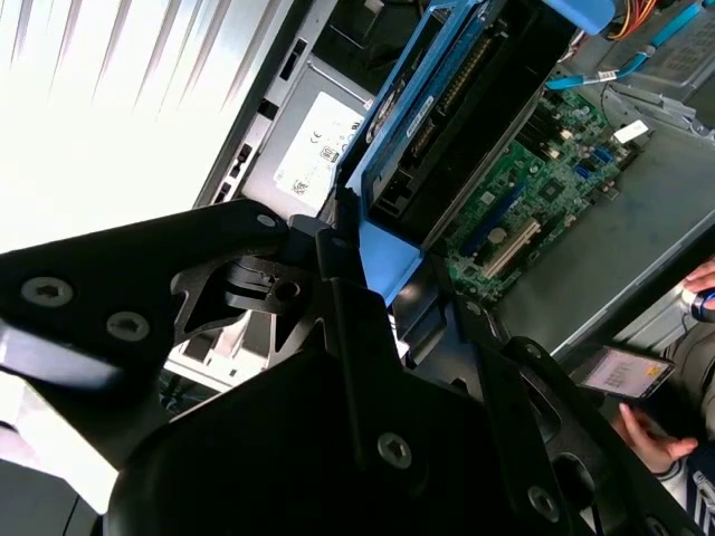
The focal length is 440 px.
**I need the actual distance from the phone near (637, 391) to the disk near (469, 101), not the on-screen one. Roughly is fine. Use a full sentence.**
Between the phone near (637, 391) and the disk near (469, 101), the distance is 68 centimeters.

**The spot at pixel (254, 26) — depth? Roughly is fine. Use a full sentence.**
The camera is separated from the spot at pixel (254, 26) by 42 centimeters.

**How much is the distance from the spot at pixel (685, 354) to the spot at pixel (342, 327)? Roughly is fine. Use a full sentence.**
The real-world distance between the spot at pixel (685, 354) and the spot at pixel (342, 327) is approximately 73 centimeters.

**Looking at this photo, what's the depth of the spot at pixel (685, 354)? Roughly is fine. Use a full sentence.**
The camera is separated from the spot at pixel (685, 354) by 63 centimeters.

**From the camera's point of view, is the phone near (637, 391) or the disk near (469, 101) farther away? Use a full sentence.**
Of the disk near (469, 101) and the phone near (637, 391), the one with the larger depth is the phone.

